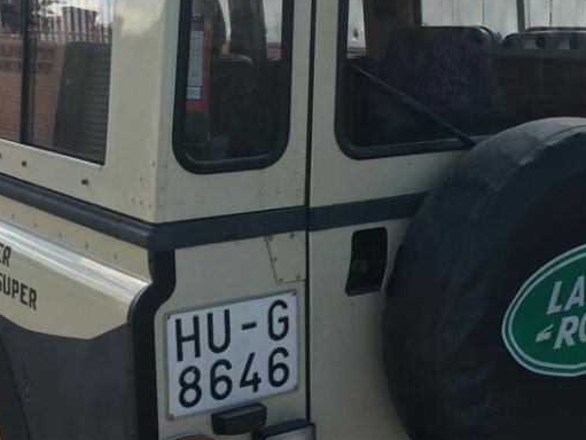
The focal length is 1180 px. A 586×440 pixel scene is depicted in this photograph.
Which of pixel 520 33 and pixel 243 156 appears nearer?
pixel 243 156

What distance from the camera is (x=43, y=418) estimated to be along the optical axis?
2.95m

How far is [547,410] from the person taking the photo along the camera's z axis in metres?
2.73

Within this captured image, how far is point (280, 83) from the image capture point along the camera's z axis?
270 centimetres

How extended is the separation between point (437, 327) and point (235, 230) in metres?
0.49

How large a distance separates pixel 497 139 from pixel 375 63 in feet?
1.35

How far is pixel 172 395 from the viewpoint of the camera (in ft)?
8.41

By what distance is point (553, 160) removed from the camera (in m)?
2.64

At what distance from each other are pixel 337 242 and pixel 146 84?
23.2 inches

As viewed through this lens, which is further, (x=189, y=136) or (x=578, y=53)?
(x=578, y=53)

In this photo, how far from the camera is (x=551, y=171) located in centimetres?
263

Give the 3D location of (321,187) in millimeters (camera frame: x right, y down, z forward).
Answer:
(67, -76, 2761)

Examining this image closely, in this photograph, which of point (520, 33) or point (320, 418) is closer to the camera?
point (320, 418)

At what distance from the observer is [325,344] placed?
2805mm

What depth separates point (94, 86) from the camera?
283 cm

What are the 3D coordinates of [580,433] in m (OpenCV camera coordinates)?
(0.68, 0.51, 2.80)

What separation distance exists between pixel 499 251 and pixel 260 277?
0.53m

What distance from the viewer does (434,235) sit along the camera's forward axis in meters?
2.69

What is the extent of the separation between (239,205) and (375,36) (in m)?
0.62

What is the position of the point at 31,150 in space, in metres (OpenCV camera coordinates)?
(-0.68, -0.18, 3.09)

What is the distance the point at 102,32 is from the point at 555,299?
1.21 metres
